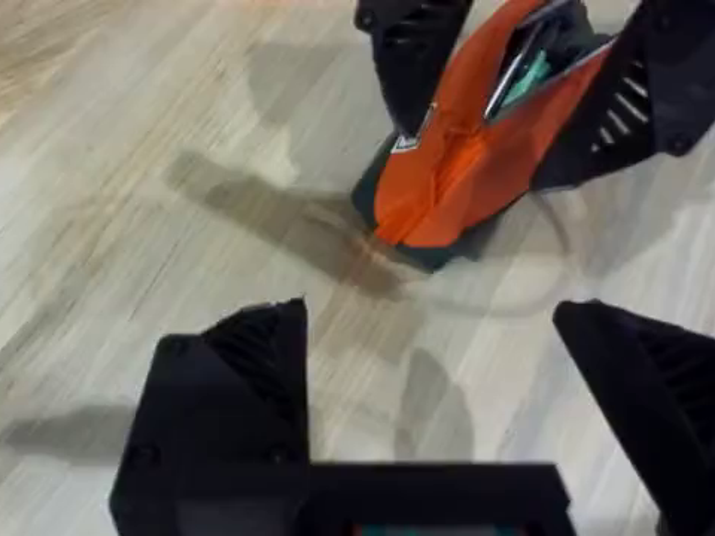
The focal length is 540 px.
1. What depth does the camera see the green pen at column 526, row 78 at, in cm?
That's 30.0 centimeters.
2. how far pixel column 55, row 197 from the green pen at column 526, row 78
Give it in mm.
I'd say 278 millimeters.
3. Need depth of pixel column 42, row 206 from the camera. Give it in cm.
That's 30.9 centimeters.
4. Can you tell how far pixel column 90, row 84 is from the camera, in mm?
Pixel column 90, row 84 sits about 340 millimeters away.
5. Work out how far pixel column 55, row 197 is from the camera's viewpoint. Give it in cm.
Close to 31.3 centimeters.
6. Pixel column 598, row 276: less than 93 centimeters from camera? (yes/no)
yes
